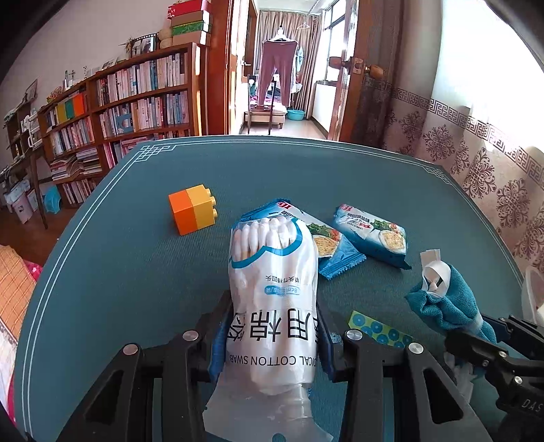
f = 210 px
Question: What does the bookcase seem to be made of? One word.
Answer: Wood

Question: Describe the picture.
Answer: Black gripper fingers are around a white and blue object over a dark green table with an orange block and some colorful packages, in a room with bookshelves and an open doorway.

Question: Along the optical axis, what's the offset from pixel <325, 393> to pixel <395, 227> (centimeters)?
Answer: 9.6 cm

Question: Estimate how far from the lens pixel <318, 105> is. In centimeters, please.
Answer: 351.0 cm

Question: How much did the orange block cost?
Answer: Can't tell from the photo.

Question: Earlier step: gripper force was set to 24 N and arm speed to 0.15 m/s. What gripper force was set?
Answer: The gripper force was set to 24 N.

